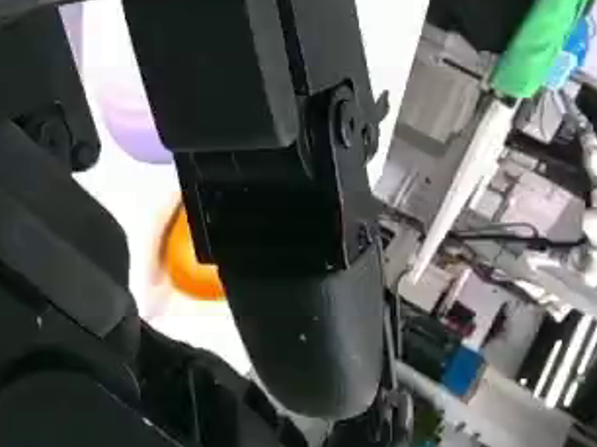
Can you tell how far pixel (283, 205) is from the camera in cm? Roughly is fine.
10
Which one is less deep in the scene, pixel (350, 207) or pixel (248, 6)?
pixel (248, 6)
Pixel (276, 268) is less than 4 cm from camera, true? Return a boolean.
False
